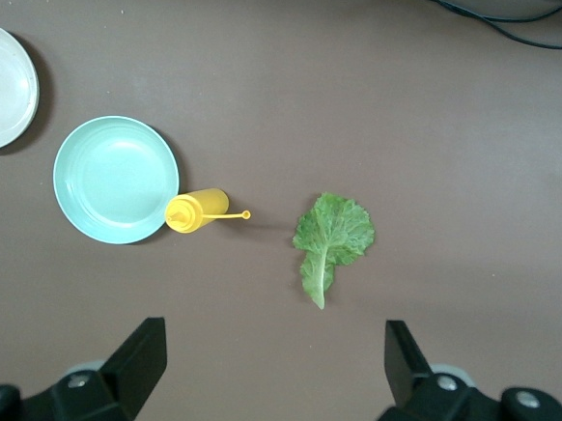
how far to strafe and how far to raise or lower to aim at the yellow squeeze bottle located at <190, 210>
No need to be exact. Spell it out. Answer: left by twelve centimetres and up by one centimetre
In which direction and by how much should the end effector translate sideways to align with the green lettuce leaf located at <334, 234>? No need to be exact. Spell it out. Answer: right by six centimetres
